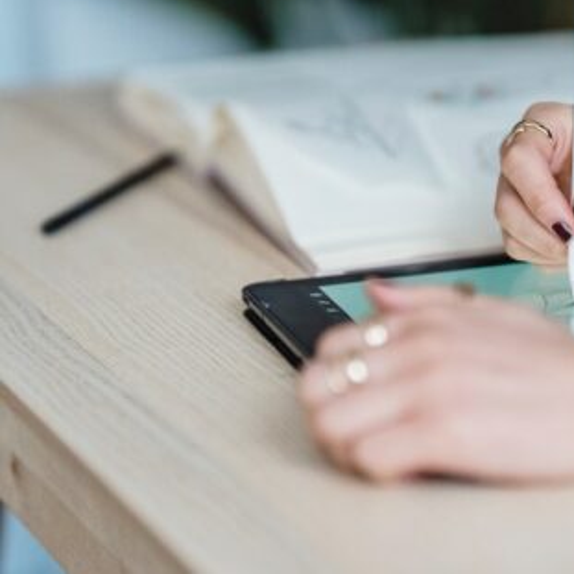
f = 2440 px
Comparing how far the spot at (477, 477) and the black pen on table at (109, 192) are from the camera, the nearer is the spot at (477, 477).
The open sketchbook at (392, 135) lies at roughly 4.5 feet from the camera.
Between the spot at (453, 194) and the spot at (443, 309), the more distant from the lens is the spot at (453, 194).
